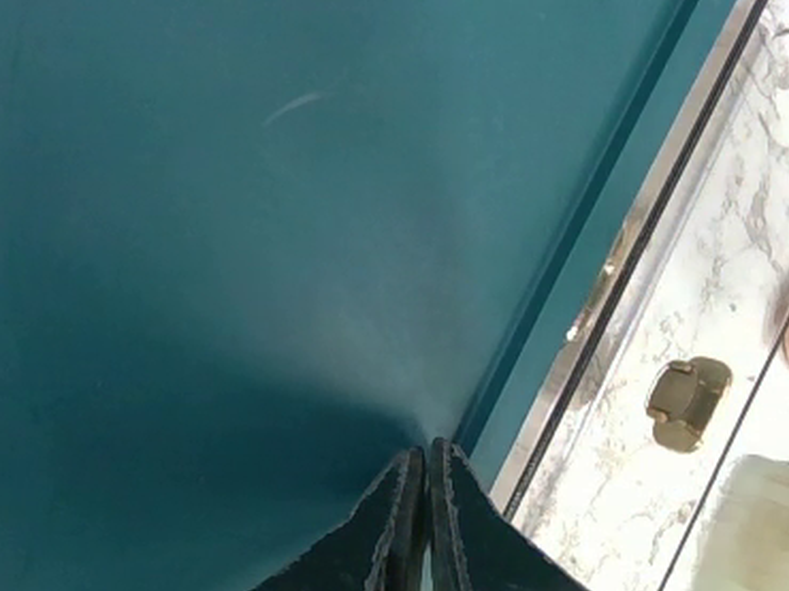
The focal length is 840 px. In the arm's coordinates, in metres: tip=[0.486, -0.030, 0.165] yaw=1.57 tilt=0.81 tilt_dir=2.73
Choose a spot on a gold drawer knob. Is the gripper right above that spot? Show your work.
Gold drawer knob: pixel (689, 402)
Going straight down, the gripper lands at: (420, 460)
Offset right in the image ≈ 0.155 m
Offset up in the image ≈ -0.025 m, ignoring height (the point only appears above the landing spot because of the viewpoint)
Image right, in the arm's axes = (cos(yaw), sin(yaw)) = (cos(1.57), sin(1.57)) = (0.001, 1.000)
Image up, in the arm's axes = (-sin(yaw), cos(yaw)) = (-1.000, 0.001)
Move = offset right × image right + offset up × image up = 0.155 × (0.001, 1.000) + (-0.025) × (-1.000, 0.001) = (0.025, 0.155) m
Target = tip + move = (0.486, -0.030) + (0.025, 0.155) = (0.511, 0.125) m
Length of the move = √(0.025² + 0.155²) = 0.157 m
Lined up (within 0.02 m)? 0.157 ≥ 0.02, so no
